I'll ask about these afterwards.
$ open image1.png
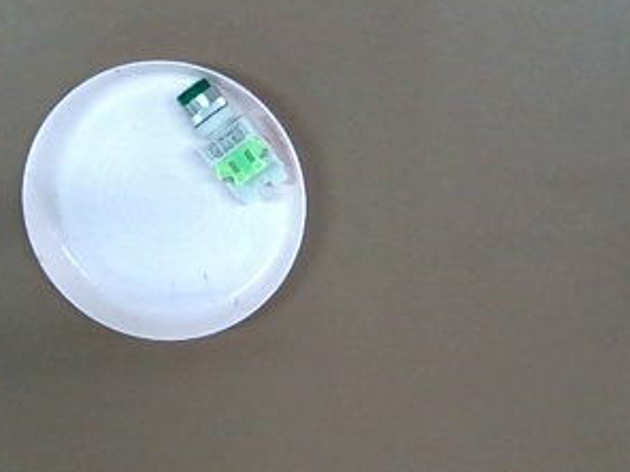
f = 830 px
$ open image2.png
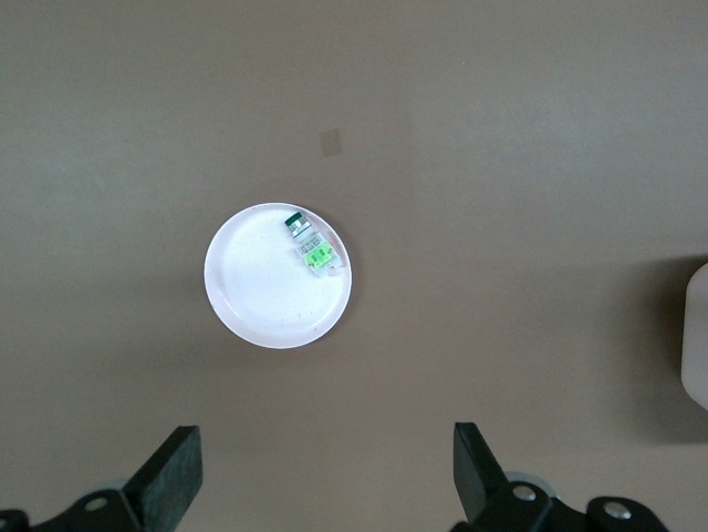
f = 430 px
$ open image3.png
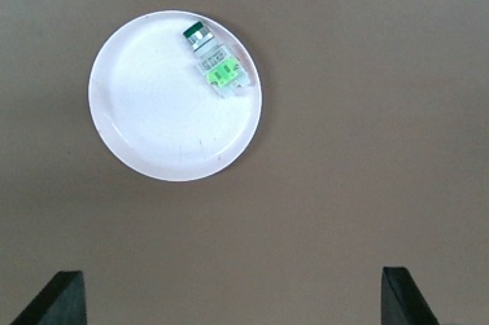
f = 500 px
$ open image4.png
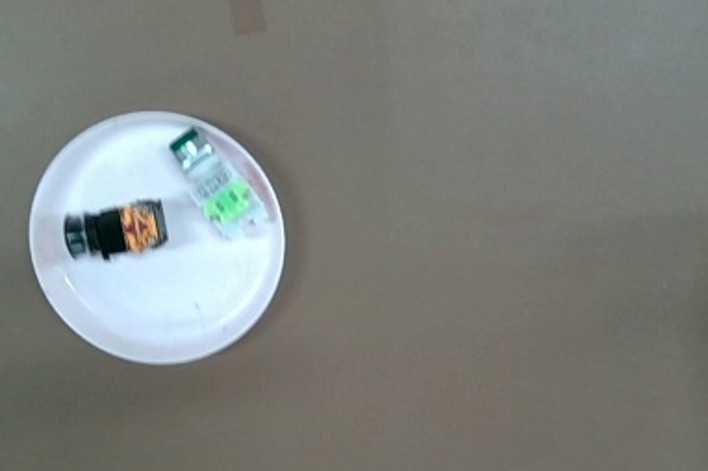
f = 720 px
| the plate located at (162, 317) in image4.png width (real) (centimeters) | 18.8 |
